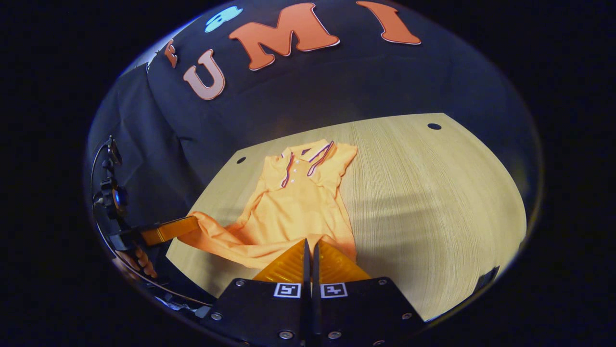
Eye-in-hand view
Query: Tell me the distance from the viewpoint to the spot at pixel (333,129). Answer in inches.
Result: Around 23.0 inches
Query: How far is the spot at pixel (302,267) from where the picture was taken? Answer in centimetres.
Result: Around 9.6 centimetres
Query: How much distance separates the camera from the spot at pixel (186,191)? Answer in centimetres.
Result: Around 78.6 centimetres
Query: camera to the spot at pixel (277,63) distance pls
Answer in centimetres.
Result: Around 39.7 centimetres
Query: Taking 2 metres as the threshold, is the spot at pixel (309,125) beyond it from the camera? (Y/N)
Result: N
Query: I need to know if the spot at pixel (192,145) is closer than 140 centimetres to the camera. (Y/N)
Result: Y
